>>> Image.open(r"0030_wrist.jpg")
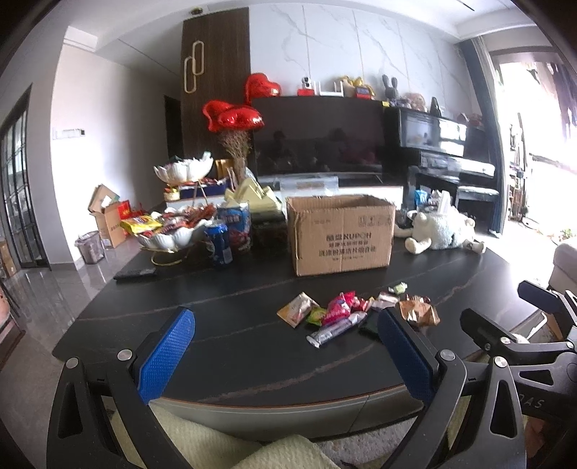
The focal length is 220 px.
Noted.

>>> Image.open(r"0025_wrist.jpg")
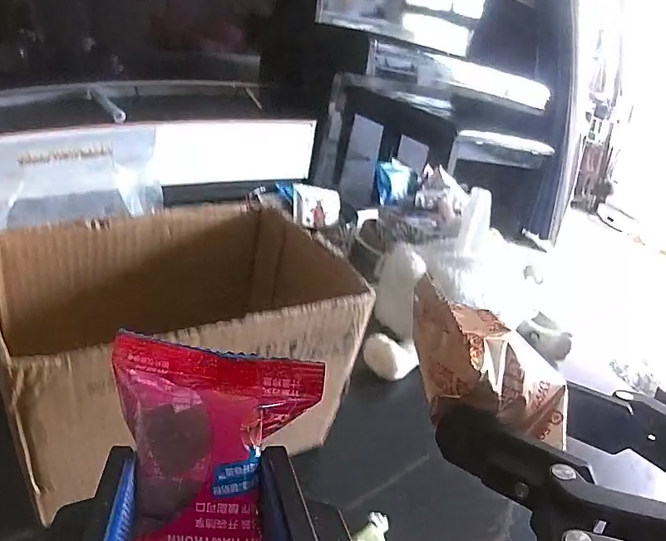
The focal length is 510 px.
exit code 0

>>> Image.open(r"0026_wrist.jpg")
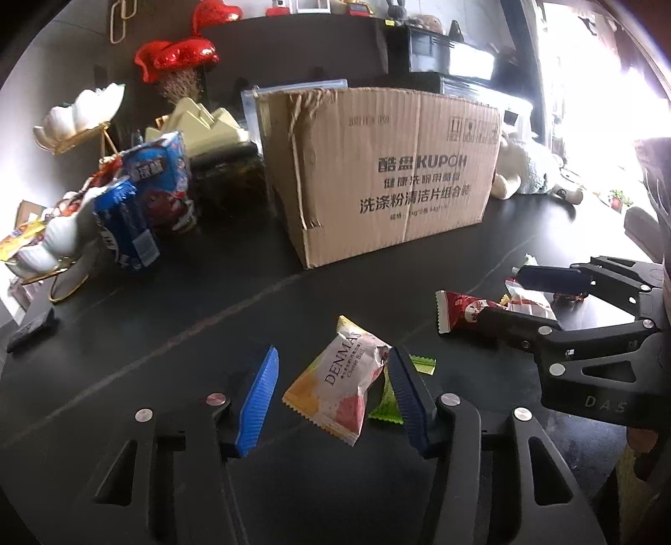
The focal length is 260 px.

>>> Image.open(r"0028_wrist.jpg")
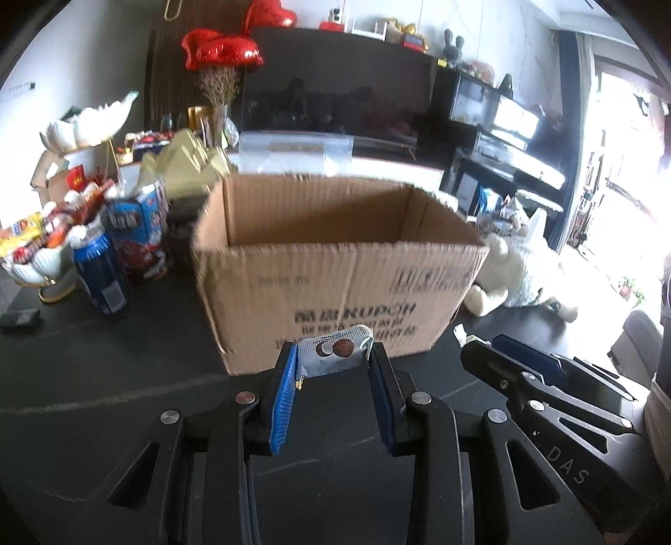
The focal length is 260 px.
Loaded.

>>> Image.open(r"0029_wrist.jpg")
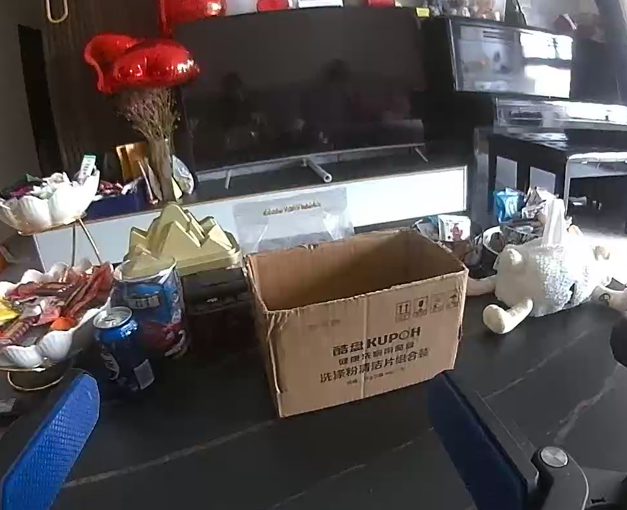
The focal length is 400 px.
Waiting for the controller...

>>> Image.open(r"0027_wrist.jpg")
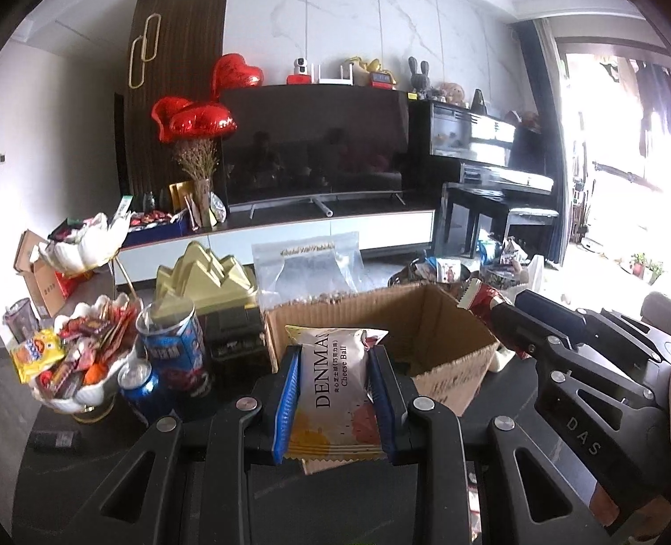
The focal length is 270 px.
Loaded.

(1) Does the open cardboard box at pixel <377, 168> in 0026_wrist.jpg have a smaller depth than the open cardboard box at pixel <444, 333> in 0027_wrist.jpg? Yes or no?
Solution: yes
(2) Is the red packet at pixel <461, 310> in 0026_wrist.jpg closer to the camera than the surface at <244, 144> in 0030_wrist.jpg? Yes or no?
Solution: yes
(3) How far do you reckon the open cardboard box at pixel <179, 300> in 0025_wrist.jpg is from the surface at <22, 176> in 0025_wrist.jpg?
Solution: approximately 0.22 m
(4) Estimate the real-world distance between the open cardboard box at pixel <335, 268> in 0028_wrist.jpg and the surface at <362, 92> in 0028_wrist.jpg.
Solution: approximately 1.59 m
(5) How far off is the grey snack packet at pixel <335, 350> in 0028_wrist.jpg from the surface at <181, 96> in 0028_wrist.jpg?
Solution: approximately 1.79 m
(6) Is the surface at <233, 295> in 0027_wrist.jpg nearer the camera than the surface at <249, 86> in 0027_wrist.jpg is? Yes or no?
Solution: yes
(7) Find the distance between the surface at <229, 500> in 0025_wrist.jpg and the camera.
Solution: approximately 0.10 m
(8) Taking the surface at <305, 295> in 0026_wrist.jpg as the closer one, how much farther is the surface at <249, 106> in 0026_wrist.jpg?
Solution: approximately 0.15 m
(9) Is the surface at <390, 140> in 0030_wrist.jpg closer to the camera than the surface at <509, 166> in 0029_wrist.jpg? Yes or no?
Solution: yes
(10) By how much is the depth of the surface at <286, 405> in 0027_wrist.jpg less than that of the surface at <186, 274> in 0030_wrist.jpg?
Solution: 0.45 m
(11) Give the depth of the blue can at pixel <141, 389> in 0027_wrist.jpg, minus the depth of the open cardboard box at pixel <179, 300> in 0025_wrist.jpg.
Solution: -0.18 m
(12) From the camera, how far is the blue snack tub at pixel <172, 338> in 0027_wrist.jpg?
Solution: approximately 0.30 m
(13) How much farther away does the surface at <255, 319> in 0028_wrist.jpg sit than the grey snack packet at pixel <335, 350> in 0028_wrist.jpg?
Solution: approximately 0.07 m
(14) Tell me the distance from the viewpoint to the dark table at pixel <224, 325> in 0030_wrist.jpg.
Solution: approximately 0.37 m
